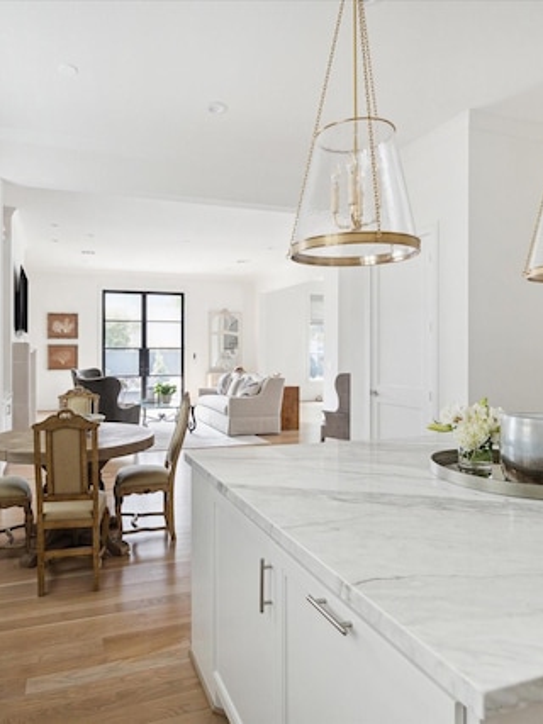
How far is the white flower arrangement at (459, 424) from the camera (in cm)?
157.5
